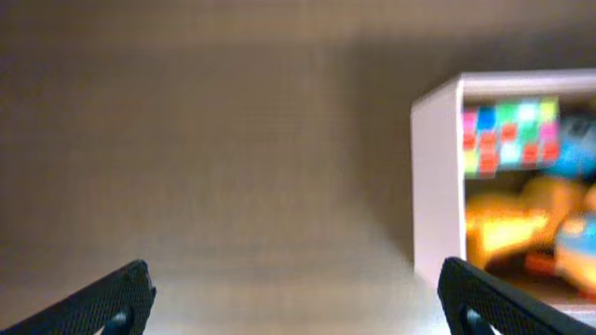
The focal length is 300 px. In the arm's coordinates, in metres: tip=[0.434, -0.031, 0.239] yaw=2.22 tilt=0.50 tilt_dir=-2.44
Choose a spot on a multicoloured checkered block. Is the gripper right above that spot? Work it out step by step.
Multicoloured checkered block: at (509, 128)
Spot straight below the gripper: (303, 207)
Error right in the image ≈ 0.194 m
Error up in the image ≈ 0.081 m
Image right, in the arm's axes = (cos(yaw), sin(yaw)) = (cos(2.22), sin(2.22)) = (-0.605, 0.797)
Image up, in the arm's axes = (-sin(yaw), cos(yaw)) = (-0.797, -0.605)
Move = error right · image right + error up · image up = 0.194 · (-0.605, 0.797) + 0.081 · (-0.797, -0.605) = (-0.182, 0.106) m
New position = tip + move = (0.434, -0.031) + (-0.182, 0.106) = (0.252, 0.075) m
Distance to move = √((-0.182)² + 0.106²) = 0.211 m
Lined up (within 0.02 m)? 0.211 ≥ 0.02, so no
